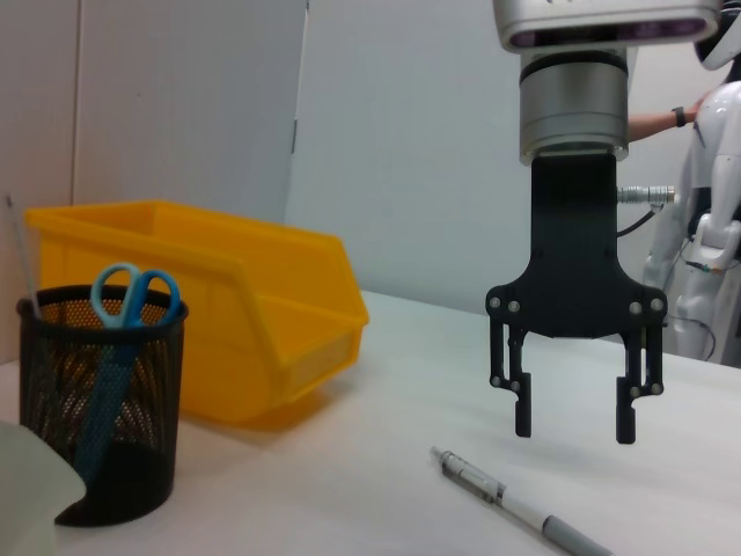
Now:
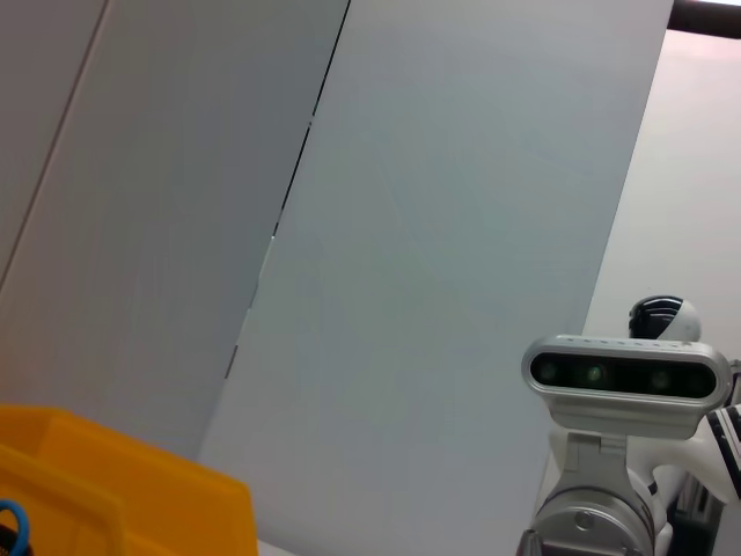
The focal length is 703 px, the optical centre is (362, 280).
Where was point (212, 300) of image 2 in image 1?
[265, 76]
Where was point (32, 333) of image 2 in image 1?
[116, 133]
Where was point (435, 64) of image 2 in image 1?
out of view
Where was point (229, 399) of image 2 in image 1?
[300, 170]
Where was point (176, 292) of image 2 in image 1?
[230, 73]
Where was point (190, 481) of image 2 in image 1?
[289, 241]
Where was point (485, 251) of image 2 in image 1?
out of view
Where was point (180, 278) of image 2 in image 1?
[230, 58]
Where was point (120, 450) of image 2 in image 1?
[223, 224]
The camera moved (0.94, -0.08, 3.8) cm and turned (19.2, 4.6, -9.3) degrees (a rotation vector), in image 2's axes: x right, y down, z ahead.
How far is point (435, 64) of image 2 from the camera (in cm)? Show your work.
Match in image 1: out of view, so can't triangulate
Estimated depth ≈ 90.4 cm
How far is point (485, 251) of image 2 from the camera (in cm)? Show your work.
Match in image 1: out of view, so can't triangulate
Estimated depth ≈ 84.9 cm
